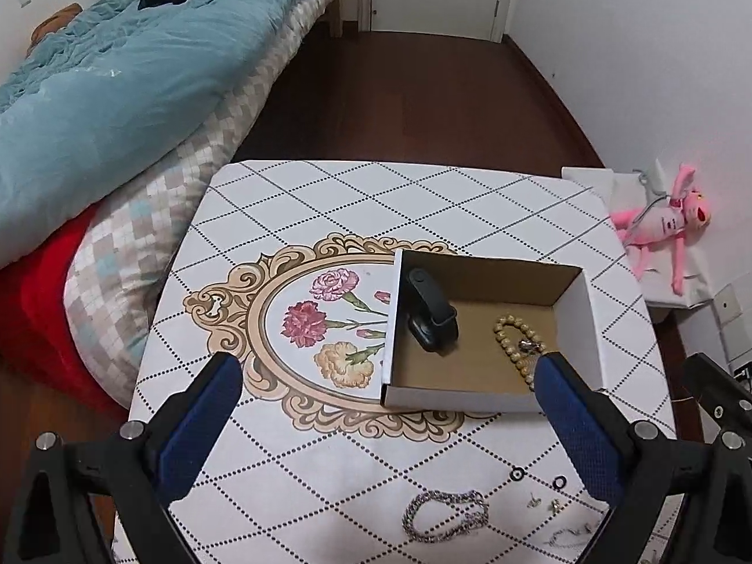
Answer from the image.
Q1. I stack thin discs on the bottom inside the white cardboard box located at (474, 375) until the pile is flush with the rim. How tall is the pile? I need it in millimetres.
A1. Roughly 69 mm

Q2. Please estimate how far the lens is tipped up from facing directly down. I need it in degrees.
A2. Roughly 32°

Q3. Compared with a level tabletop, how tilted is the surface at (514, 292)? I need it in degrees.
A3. Roughly 86°

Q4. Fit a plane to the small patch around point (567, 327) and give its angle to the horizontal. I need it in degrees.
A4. Roughly 87°

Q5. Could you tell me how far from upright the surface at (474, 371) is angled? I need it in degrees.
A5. Roughly 89°

